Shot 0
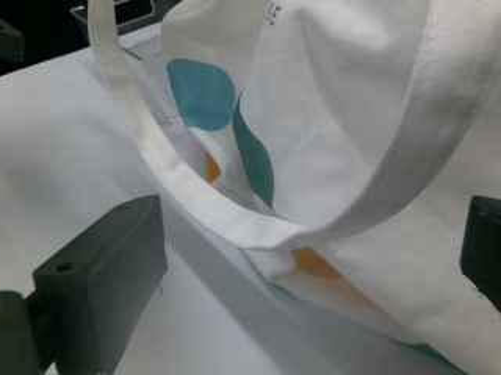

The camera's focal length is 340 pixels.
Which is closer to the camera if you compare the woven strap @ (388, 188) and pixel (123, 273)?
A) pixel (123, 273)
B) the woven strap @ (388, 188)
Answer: A) pixel (123, 273)
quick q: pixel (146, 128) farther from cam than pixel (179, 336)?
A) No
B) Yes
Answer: B) Yes
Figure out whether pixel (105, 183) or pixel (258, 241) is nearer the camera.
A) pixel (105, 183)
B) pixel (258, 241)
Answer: B) pixel (258, 241)
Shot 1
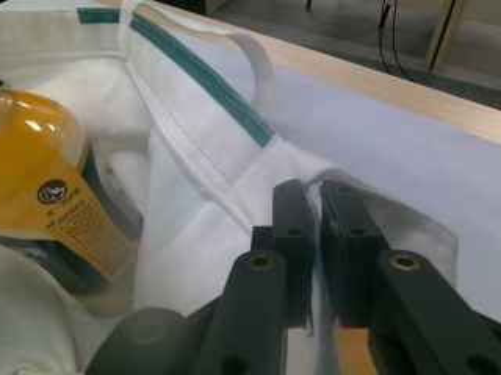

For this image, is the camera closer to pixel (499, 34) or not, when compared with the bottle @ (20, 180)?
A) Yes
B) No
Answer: B) No
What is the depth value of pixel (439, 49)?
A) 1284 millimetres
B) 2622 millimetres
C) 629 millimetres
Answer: A) 1284 millimetres
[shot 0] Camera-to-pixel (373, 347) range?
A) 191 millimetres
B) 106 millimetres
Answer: A) 191 millimetres
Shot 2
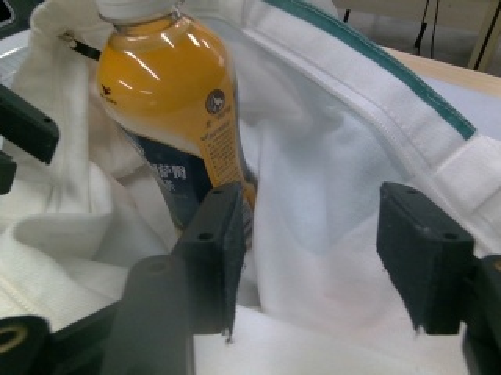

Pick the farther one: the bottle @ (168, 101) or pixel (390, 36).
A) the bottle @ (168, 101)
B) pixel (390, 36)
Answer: B) pixel (390, 36)
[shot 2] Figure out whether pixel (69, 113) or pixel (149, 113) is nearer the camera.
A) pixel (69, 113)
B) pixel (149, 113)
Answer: B) pixel (149, 113)
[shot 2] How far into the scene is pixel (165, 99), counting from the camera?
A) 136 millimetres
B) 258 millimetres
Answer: A) 136 millimetres
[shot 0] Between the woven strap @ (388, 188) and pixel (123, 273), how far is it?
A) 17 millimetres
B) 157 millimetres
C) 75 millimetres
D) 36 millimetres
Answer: C) 75 millimetres
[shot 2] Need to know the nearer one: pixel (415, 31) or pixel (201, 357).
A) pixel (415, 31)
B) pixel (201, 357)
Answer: B) pixel (201, 357)
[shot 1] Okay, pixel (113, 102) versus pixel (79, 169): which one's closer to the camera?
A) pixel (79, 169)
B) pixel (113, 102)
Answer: A) pixel (79, 169)
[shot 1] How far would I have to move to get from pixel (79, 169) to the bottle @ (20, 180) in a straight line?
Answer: 21 millimetres
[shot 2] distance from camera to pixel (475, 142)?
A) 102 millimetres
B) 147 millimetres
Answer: B) 147 millimetres
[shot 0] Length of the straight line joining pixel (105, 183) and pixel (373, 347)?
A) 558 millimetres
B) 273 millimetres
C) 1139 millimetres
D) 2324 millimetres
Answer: B) 273 millimetres
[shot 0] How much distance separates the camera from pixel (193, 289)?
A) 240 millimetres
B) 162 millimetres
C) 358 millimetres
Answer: A) 240 millimetres
